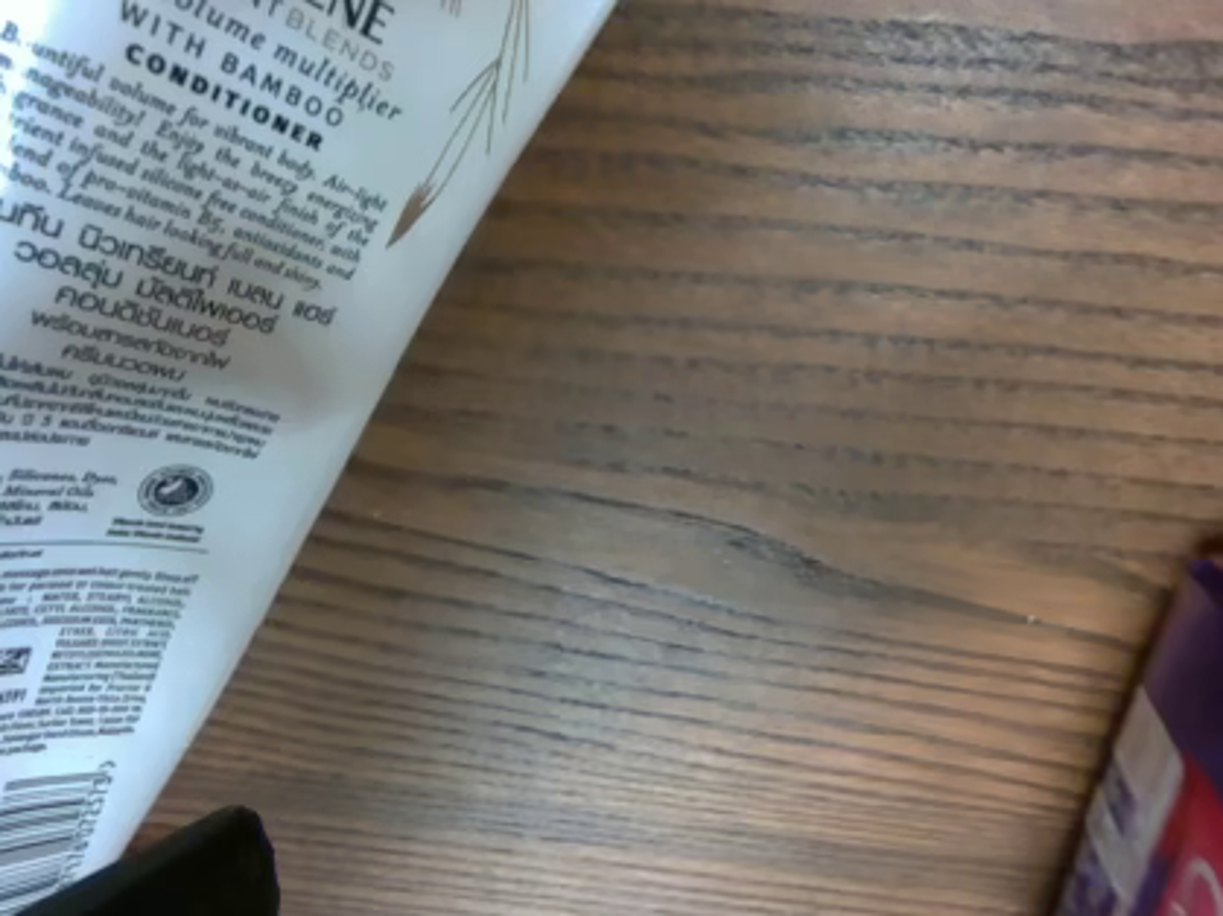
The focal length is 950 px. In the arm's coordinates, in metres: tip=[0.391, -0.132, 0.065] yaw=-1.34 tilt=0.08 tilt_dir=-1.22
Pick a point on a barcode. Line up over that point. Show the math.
Barcode: at (36, 844)
Going straight down, the gripper lands at: (713, 543)
Error right in the image ≈ -0.097 m
Error up in the image ≈ -0.027 m
Image right, in the arm's axes = (cos(yaw), sin(yaw)) = (cos(-1.34), sin(-1.34)) = (0.229, -0.973)
Image up, in the arm's axes = (-sin(yaw), cos(yaw)) = (0.973, 0.229)
Move = error right × image right + error up × image up = -0.097 × (0.229, -0.973) + (-0.027) × (0.973, 0.229) = (-0.048, 0.088) m
New position = tip + move = (0.391, -0.132) + (-0.048, 0.088) = (0.343, -0.044) m
Distance to move = √((-0.048)² + 0.088²) = 0.100 m
Already lined up (within 0.02 m)? 0.100 ≥ 0.02, so no
